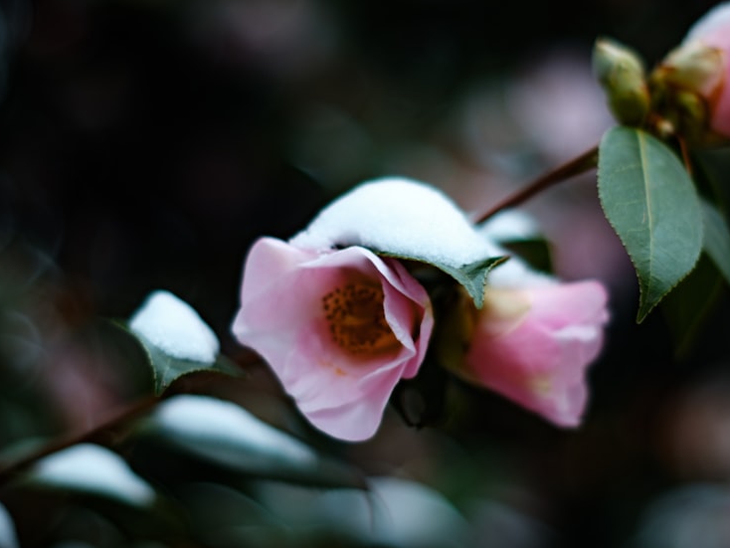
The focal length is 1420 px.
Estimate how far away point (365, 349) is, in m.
0.351
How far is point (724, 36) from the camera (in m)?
0.373
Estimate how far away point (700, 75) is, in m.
0.370
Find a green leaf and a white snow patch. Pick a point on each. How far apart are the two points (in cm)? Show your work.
Green leaf: pixel (243, 443), depth ~ 41.9 cm
White snow patch: pixel (399, 225), depth ~ 32.6 cm
Offset in the image plane ~ 7.6 cm
Depth offset = 41.9 - 32.6 = 9.3 cm
Straight-line distance = sqrt(offset in the image plane**2 + depth offset**2) = sqrt(7.6**2 + 9.3**2) = 12.0 cm
